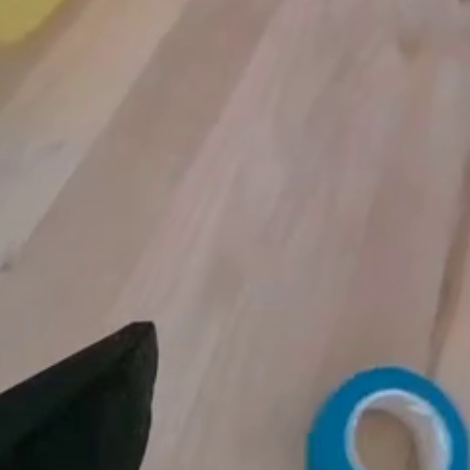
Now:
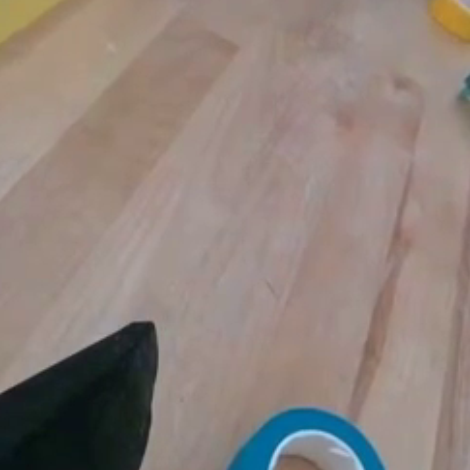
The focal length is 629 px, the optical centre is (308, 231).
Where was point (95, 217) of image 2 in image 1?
[161, 186]
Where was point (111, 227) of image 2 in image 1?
[177, 194]
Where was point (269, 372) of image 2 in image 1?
[345, 329]
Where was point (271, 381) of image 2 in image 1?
[347, 338]
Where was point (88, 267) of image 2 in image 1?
[159, 239]
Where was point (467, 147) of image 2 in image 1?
out of view
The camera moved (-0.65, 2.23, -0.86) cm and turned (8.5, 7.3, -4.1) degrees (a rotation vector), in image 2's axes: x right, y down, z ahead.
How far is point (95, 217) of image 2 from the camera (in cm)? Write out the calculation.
Same point in image 1: (161, 186)
Lens distortion: small
With the camera's turn undone = (161, 186) rotated by (-8.5, -7.3, 4.1) degrees = (74, 266)
Shift in y = 266 - 217 = 49 px
Pixels from centre = 266 - 231 = 35 px
Depth = (focal length * move down - pixels from centre * move ahead) / shift = (629 * 2.23 - 35 * (-0.86)) / 49 = (1402.67 - (-30.1)) / 49 = 1432.77 / 49 = 29.2 cm
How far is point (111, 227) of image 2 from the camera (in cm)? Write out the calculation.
Same point in image 1: (177, 194)
Lens distortion: small
With the camera's turn undone = (177, 194) rotated by (-8.5, -7.3, 4.1) degrees = (90, 275)
Shift in y = 275 - 227 = 48 px
Pixels from centre = 275 - 231 = 44 px
Depth = (focal length * move down - pixels from centre * move ahead) / shift = (629 * 2.23 - 44 * (-0.86)) / 48 = (1402.67 - (-37.84)) / 48 = 1440.51 / 48 = 30.0 cm
